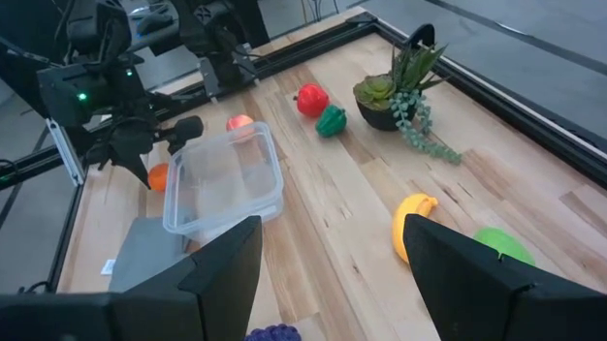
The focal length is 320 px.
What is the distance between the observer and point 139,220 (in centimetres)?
51.6

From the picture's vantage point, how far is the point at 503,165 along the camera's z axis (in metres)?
0.417

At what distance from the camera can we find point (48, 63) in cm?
58.9

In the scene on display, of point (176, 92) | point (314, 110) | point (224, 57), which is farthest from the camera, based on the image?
point (176, 92)

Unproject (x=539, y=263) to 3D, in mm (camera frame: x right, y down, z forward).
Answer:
(249, 98, 327)

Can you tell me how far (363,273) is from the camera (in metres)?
0.369

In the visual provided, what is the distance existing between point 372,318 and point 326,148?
0.278 meters

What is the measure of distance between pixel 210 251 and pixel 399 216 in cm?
32.9

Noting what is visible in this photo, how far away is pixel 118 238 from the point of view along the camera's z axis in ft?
1.675

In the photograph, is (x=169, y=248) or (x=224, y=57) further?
(x=224, y=57)

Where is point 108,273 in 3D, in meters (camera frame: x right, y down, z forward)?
(-0.291, 0.154, 0.464)

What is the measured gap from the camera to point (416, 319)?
0.321 meters

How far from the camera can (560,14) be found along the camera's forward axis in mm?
2131

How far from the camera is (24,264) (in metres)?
0.529

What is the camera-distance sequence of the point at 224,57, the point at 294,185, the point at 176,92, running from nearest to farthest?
the point at 294,185, the point at 224,57, the point at 176,92

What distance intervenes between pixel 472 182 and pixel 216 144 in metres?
0.386

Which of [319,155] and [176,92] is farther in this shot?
[176,92]

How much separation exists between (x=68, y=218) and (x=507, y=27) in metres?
2.708

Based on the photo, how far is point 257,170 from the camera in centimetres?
53.7

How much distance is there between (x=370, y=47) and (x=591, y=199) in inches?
19.88

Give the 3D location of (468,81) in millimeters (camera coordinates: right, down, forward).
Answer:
(279, -150, 528)

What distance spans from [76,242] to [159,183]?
17.1 centimetres

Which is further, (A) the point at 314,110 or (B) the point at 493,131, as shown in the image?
(A) the point at 314,110
